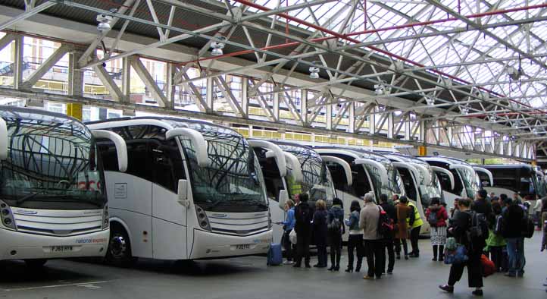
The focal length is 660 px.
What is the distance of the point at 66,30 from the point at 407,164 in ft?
35.1

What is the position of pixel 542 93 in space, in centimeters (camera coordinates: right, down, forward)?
(1443, -298, 3559)

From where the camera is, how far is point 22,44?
19.0 meters

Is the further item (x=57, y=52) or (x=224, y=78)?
(x=224, y=78)

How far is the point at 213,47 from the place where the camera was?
17.2m

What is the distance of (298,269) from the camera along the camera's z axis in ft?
41.8

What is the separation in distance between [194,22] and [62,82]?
15.5 feet

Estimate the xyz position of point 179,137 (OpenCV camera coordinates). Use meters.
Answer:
(-1.63, -0.20, 11.59)

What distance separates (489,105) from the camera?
3959 cm

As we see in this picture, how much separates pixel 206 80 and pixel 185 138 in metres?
13.4

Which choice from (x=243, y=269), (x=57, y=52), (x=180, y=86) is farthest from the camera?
(x=180, y=86)

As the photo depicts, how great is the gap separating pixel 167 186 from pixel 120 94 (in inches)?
394

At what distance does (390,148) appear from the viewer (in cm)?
3919

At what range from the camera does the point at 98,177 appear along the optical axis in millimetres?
10867

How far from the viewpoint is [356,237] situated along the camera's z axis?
477 inches

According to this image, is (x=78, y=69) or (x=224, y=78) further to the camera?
(x=224, y=78)

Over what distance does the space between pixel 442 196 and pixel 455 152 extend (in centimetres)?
1859

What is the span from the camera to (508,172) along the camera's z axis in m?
31.2

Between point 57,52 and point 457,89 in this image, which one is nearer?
point 57,52

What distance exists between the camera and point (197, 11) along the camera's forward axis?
14.9 metres

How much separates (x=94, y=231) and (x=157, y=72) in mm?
13412

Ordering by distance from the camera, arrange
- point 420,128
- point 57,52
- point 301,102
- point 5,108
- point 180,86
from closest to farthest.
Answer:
point 5,108, point 57,52, point 180,86, point 301,102, point 420,128

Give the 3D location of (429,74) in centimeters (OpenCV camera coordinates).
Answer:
(688, -330, 2934)
